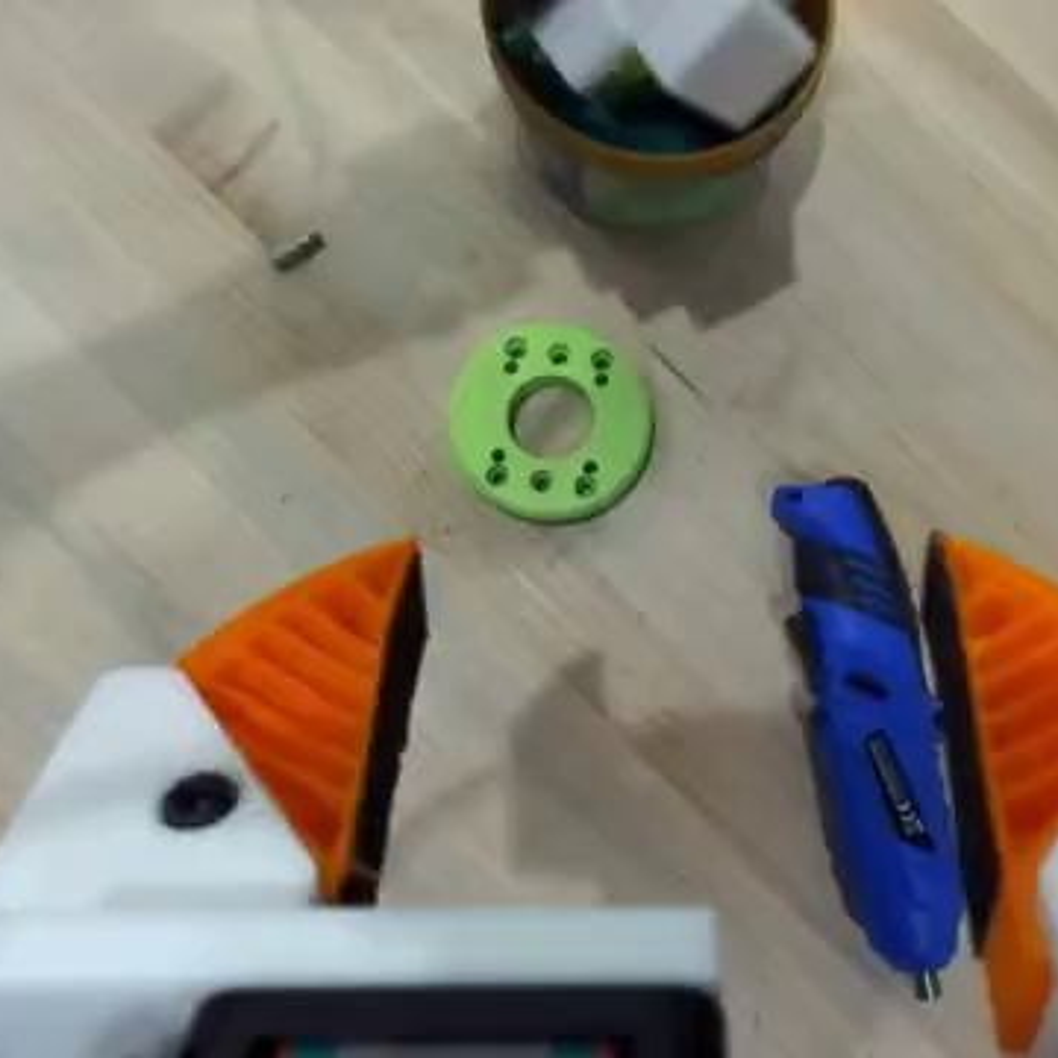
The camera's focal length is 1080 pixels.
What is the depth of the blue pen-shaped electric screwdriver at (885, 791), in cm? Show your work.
Real span ~ 21.7 cm
Edge pixels: (830, 480), (922, 999)
Apparent span = sqrt((922 - 830)**2 + (999 - 480)**2) = 527 px
Distance = focal length * real span / apparent span = 1080 * 21.7 / 527 = 44.5 cm
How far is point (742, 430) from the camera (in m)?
0.493
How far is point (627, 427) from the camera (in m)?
0.469
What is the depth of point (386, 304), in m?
0.493
